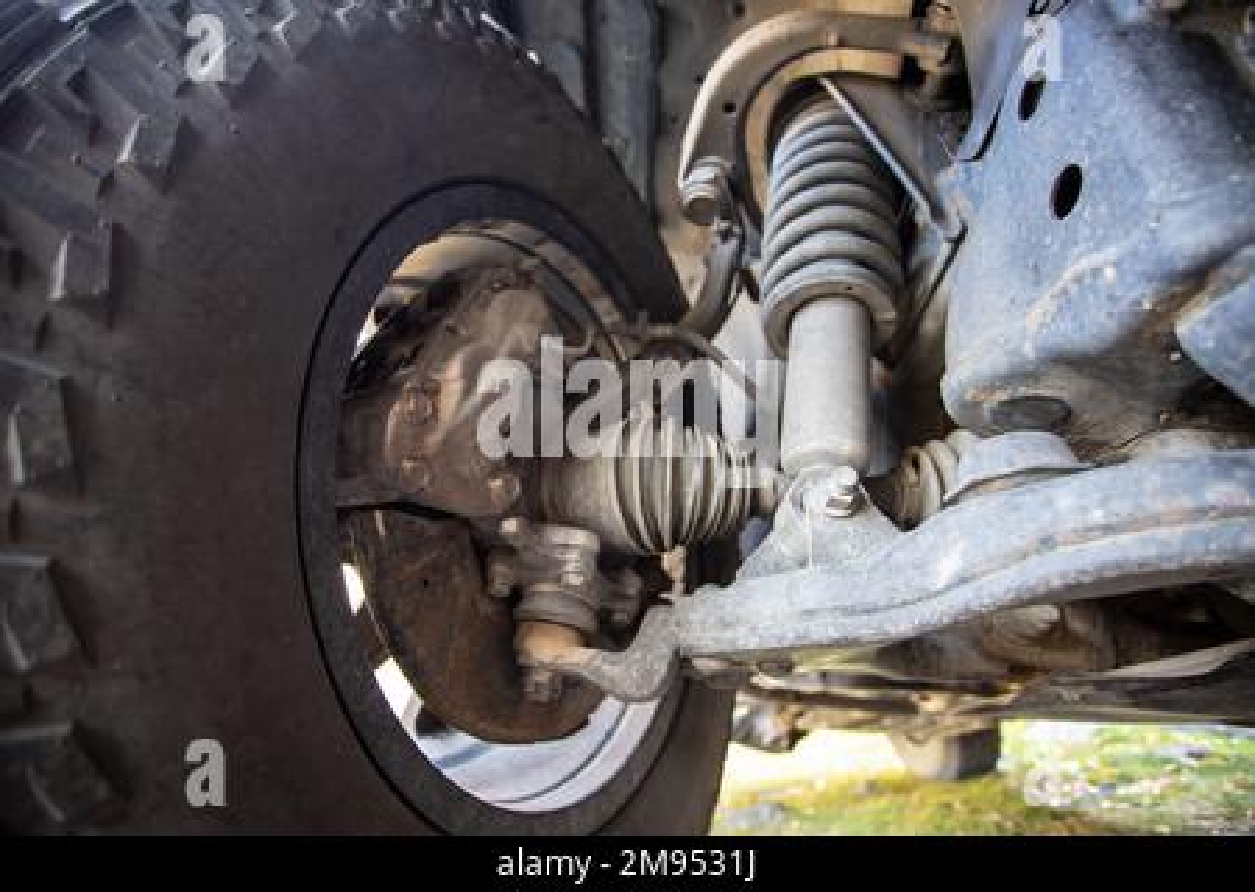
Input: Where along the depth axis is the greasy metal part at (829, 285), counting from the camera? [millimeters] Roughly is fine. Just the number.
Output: 1056
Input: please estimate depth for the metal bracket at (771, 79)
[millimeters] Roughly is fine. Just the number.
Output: 1206
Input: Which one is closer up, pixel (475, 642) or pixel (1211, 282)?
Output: pixel (1211, 282)
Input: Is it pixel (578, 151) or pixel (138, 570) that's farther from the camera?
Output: pixel (578, 151)
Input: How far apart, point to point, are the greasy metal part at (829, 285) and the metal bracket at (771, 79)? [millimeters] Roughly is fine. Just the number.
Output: 278
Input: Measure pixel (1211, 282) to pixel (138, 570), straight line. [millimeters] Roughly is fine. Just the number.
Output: 668
